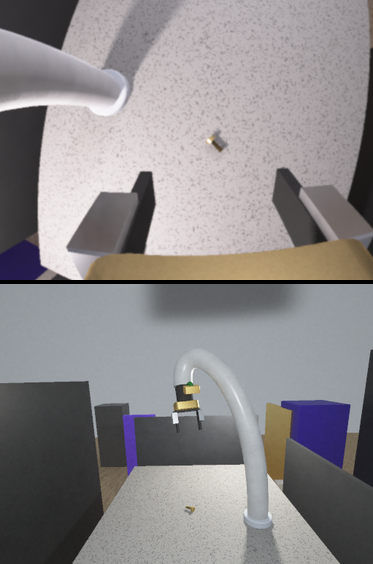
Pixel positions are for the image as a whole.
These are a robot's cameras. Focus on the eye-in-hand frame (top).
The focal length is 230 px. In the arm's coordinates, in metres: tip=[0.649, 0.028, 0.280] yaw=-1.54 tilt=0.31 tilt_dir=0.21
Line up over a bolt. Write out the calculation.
Bolt: pixel (214, 143)
Spot straight below the gripper: (211, 150)
Error right in the picture ≈ 0.005 m
Error up in the picture ≈ 0.012 m
Picture right, in the arm's axes = (cos(yaw), sin(yaw)) = (cos(-1.54), sin(-1.54)) = (0.031, -1.000)
Picture up, in the arm's axes = (-sin(yaw), cos(yaw)) = (1.000, 0.031)
Move = error right × picture right + error up × picture up = 0.005 × (0.031, -1.000) + 0.012 × (1.000, 0.031) = (0.012, -0.005) m
Target = tip + move = (0.649, 0.028) + (0.012, -0.005) = (0.661, 0.023) m
Distance to move = √(0.012² + (-0.005)²) = 0.013 m
Lined up to begin with (within 0.02 m)? 0.013 < 0.02, so yes
